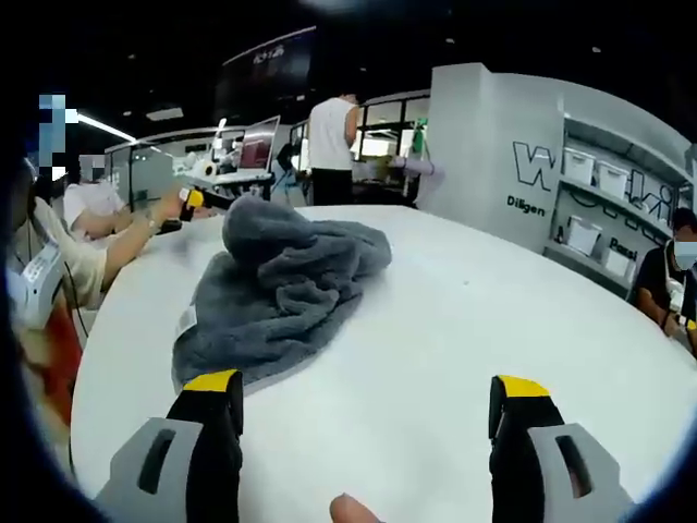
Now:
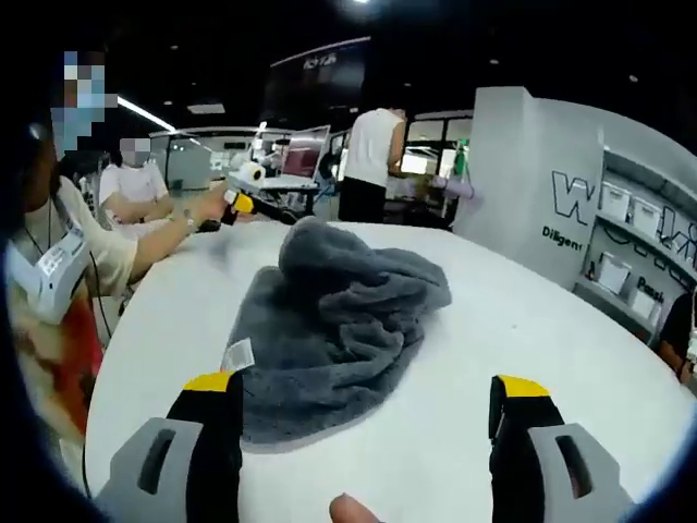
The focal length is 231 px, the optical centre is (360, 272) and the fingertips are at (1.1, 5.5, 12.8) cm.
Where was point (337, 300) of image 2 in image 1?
[272, 265]
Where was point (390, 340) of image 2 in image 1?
[323, 297]
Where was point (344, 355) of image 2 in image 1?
[280, 314]
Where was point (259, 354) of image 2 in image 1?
[208, 322]
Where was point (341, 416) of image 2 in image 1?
[275, 367]
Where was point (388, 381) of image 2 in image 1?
[321, 334]
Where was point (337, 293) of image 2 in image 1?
[272, 260]
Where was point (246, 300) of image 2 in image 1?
[202, 281]
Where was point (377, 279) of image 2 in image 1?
[308, 242]
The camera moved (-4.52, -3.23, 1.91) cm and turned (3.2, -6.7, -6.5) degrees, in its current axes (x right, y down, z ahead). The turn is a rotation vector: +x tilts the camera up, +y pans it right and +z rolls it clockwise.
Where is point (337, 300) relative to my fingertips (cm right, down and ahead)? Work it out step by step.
In image 1: (272, 265)
Lens distortion: too large to triangulate
Depth ≈ 24.2 cm
Right of the camera = (x - centre x) · depth / focal length = (337 - 360) · 24.2 / 231 = -2.4 cm
Down from the camera = (y - centre y) · depth / focal length = (300 - 272) · 24.2 / 231 = 2.9 cm
From the fingertips = (right, down, depth) - fingertips = (-2.4, 2.9, 24.2) - (1.1, 5.5, 12.8) = (-3.5, -2.6, 11.4) cm
Between the fingers? no
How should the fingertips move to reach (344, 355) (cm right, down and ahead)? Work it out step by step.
In image 1: (280, 314)
Lens distortion: too large to triangulate
Depth ≈ 21.6 cm
Right of the camera ≈ -1.6 cm
Down from the camera ≈ 8.2 cm
From the fingertips = (right, down, depth) - fingertips = (-1.6, 8.2, 21.6) - (1.1, 5.5, 12.8) = (-2.7, 2.7, 8.8) cm
Between the fingers? no
